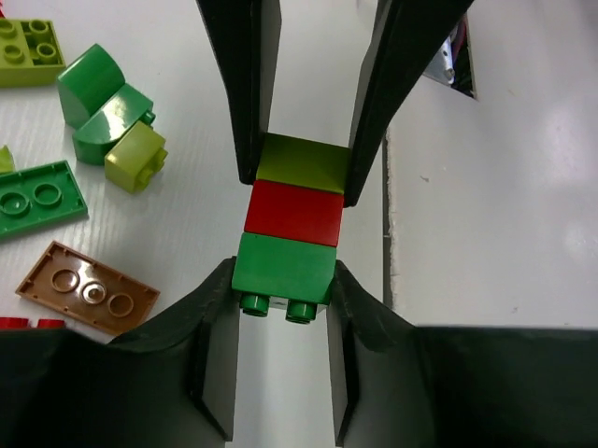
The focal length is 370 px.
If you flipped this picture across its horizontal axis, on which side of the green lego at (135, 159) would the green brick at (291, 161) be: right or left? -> right
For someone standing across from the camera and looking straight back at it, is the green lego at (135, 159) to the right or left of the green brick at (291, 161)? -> right
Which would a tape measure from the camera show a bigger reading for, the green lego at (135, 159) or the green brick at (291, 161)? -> the green lego
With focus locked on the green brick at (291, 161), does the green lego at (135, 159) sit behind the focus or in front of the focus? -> behind the focus
